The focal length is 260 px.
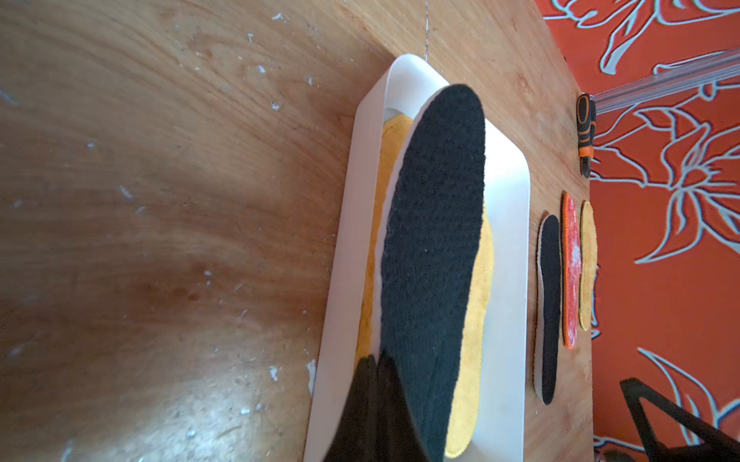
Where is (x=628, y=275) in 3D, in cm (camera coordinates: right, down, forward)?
(54.7, 10.4, 55.5)

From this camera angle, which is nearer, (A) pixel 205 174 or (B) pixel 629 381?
(A) pixel 205 174

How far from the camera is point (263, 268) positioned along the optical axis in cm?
13.0

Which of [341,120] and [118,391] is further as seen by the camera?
[341,120]

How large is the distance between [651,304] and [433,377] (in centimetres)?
67.3

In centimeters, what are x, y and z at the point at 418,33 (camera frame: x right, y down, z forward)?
(3.8, -15.0, 21.8)

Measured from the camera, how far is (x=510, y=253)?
0.24 meters

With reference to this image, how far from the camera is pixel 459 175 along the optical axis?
0.13 metres

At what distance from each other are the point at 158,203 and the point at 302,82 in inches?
3.67

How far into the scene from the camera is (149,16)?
106 millimetres

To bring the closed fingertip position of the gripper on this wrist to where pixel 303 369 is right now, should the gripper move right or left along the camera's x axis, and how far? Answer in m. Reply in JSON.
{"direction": "left", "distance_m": 0.038}

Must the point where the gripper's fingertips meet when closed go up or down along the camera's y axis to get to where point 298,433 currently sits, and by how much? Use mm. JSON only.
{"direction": "down", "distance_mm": 54}

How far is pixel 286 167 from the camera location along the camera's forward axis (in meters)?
0.14

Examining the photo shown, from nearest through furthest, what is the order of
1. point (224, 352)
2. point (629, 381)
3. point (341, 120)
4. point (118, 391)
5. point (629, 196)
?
point (118, 391), point (224, 352), point (341, 120), point (629, 381), point (629, 196)

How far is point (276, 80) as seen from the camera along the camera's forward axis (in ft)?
0.46

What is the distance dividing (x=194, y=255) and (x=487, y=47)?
0.35 meters

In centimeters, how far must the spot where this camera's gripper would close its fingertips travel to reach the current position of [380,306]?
2.1

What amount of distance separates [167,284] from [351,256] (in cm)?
7.9

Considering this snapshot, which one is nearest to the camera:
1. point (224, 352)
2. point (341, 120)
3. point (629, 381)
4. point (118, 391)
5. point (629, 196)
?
point (118, 391)

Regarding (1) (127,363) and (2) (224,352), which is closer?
(1) (127,363)

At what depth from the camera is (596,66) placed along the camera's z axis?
54.8cm

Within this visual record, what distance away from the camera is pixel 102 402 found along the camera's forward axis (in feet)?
0.30

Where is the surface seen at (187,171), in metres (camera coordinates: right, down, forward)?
(-0.081, -0.021, 0.112)

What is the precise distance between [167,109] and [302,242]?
81mm

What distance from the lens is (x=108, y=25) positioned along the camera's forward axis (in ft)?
0.32

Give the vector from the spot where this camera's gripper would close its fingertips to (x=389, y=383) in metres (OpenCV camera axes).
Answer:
(0.005, -0.005, -0.016)
